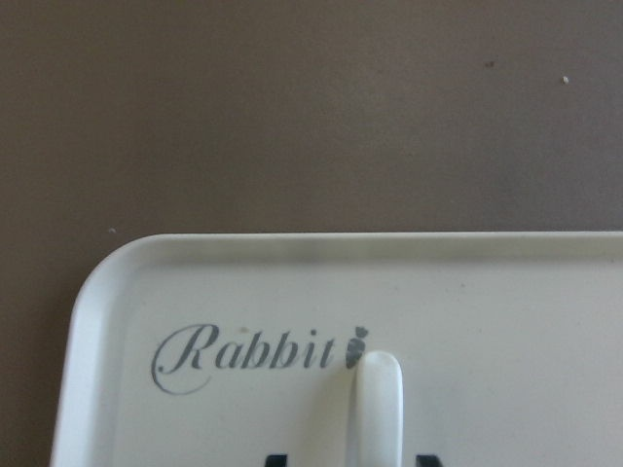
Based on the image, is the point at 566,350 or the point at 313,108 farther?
the point at 313,108

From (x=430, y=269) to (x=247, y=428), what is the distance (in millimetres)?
98

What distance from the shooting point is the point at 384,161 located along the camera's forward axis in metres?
0.210

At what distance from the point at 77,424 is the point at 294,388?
8.3cm

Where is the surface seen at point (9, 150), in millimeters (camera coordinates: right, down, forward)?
(-144, -39, 213)

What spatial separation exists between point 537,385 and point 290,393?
3.88 inches

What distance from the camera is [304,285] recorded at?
0.191 meters

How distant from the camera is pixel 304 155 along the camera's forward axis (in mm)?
211

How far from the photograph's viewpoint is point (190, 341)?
0.185 metres

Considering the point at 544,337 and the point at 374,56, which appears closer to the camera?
the point at 544,337

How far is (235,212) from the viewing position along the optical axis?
20.3 centimetres

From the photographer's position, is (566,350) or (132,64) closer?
(566,350)

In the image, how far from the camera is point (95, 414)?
17.5 centimetres

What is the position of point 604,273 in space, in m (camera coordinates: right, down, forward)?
(0.125, 0.018, 0.191)

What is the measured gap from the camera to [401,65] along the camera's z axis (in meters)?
0.225

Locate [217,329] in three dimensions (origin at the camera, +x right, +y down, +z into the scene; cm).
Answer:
(-3.9, 4.0, 18.6)

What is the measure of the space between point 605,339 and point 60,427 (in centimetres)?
21.6

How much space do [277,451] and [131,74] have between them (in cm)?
18.8

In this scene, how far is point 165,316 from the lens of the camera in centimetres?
18.7

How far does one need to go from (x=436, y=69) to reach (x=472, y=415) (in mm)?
160

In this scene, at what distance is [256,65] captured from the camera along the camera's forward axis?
0.225m
